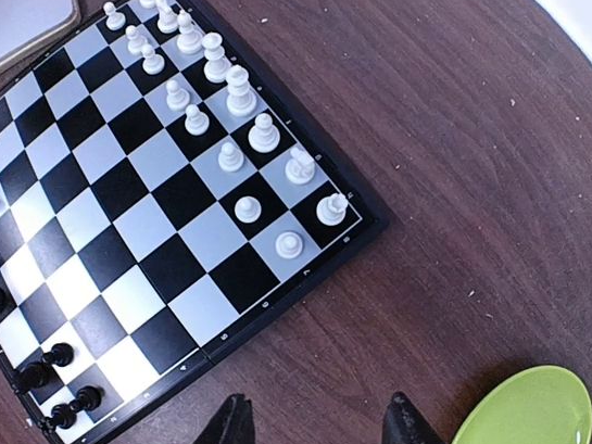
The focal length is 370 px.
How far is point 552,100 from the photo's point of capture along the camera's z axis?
28.0 centimetres

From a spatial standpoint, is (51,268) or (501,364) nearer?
(51,268)

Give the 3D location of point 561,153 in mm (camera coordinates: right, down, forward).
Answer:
(239, -61, 270)

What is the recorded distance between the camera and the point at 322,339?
230 mm

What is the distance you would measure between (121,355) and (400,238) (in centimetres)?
19.9

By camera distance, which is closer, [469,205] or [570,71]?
[469,205]

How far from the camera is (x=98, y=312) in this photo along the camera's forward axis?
20.6 cm

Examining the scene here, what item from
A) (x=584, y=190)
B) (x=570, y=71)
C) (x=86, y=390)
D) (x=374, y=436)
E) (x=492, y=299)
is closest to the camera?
(x=86, y=390)

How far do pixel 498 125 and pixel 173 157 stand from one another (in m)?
0.253

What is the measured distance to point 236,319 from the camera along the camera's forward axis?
213mm

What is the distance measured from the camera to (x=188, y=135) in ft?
0.753

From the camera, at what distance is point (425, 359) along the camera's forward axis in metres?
0.232

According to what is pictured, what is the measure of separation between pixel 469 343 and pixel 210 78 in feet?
0.855

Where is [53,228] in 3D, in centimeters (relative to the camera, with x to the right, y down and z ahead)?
(-16.3, 0.5, 21.2)

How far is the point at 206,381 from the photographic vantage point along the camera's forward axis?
220 millimetres

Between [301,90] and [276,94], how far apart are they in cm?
2.9

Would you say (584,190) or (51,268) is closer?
(51,268)

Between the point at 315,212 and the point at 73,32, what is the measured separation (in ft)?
0.815

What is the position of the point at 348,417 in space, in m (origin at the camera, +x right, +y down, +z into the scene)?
(0.034, 0.131, 0.222)

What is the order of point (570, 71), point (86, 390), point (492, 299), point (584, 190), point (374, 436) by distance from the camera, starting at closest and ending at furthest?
point (86, 390) → point (374, 436) → point (492, 299) → point (584, 190) → point (570, 71)

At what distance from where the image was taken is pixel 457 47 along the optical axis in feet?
0.916

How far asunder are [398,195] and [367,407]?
0.148 metres

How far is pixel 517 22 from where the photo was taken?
11.60 inches
